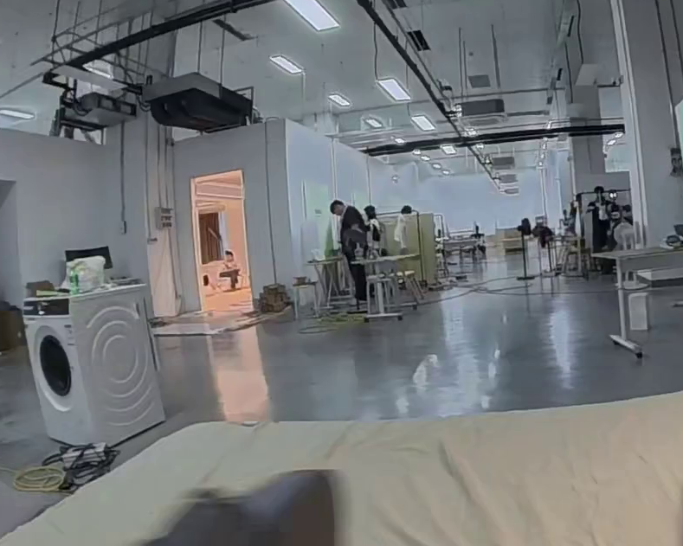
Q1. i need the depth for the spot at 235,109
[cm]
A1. 751.0

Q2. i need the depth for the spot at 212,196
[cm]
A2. 813.7

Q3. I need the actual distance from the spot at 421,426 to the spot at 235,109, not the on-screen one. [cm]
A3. 718.0

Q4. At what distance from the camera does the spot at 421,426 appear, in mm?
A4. 1229

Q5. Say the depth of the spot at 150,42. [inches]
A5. 291.4

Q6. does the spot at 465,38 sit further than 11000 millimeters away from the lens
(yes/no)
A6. No

